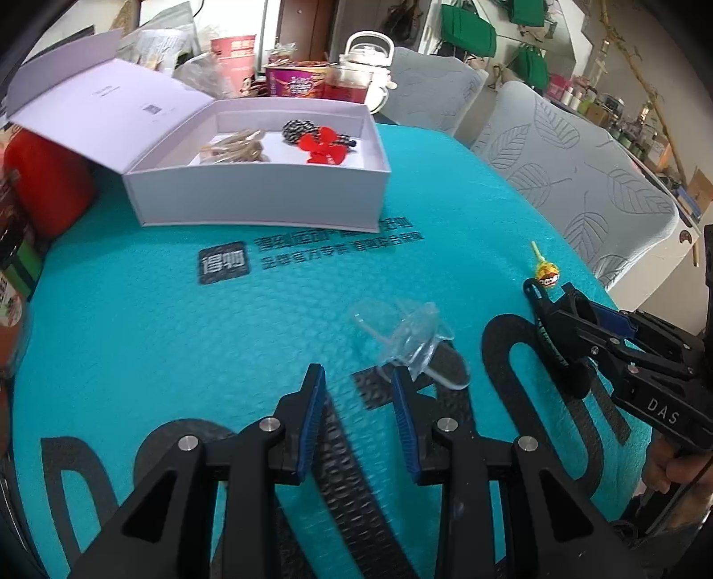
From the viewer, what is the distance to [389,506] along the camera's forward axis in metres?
0.107

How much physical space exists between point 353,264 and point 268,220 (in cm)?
8.0

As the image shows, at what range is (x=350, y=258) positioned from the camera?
20.1cm

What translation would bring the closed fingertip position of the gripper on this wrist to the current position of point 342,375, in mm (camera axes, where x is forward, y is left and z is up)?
(16, 7, -6)

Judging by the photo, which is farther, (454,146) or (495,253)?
(454,146)

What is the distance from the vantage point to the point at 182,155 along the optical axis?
9.06 inches

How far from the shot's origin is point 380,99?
1.355ft

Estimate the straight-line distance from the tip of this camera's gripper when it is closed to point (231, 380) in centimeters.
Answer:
6.8

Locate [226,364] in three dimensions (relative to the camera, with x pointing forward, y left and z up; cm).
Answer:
(13.8, 7.2, -3.6)

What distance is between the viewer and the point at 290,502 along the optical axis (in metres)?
0.102

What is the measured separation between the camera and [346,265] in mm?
196

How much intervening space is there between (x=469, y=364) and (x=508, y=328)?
2.12 inches

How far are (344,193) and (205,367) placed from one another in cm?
15.2

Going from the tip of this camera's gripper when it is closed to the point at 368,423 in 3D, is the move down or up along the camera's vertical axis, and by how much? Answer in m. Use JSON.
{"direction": "down", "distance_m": 0.029}

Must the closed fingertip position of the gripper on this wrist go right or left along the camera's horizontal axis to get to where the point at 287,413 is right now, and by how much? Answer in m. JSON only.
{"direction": "left", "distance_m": 0.021}

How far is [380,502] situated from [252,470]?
87mm

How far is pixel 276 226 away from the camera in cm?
21.1

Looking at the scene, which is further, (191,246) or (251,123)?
(251,123)

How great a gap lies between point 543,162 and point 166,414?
627mm

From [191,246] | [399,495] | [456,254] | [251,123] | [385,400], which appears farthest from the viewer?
[251,123]

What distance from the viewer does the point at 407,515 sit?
105mm

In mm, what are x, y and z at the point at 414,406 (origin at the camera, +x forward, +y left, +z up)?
(90, -21, -37)

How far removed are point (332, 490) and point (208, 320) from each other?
12.0cm

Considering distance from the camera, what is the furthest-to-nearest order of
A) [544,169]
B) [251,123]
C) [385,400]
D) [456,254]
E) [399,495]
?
1. [544,169]
2. [251,123]
3. [456,254]
4. [385,400]
5. [399,495]

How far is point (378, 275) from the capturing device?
19.6 cm

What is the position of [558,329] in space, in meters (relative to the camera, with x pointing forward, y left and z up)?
(0.131, -0.122, -0.017)

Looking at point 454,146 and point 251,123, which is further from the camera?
point 454,146
